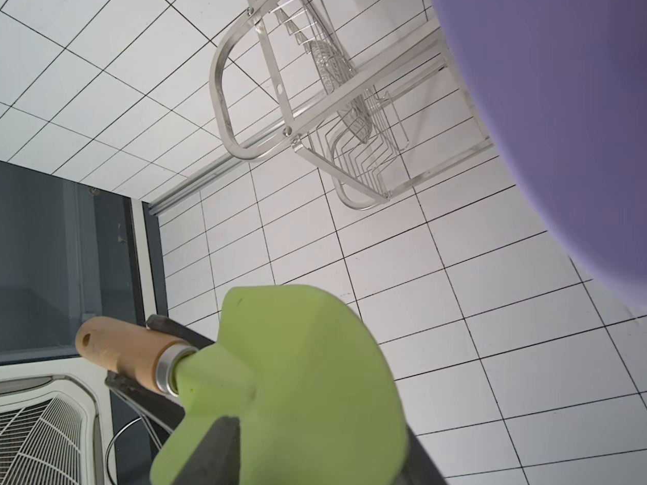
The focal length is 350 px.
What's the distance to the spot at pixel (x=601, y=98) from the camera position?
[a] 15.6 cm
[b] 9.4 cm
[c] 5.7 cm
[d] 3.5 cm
[a]
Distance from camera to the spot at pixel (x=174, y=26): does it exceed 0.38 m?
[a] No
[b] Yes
[b]
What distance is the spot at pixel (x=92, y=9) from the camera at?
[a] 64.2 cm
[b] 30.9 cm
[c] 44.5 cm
[c]
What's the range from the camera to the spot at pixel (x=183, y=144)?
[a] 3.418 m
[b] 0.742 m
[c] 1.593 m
[b]
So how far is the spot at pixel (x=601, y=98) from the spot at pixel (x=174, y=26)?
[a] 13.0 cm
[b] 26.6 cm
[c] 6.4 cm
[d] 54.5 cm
[d]
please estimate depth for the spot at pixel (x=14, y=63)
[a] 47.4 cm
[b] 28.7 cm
[a]
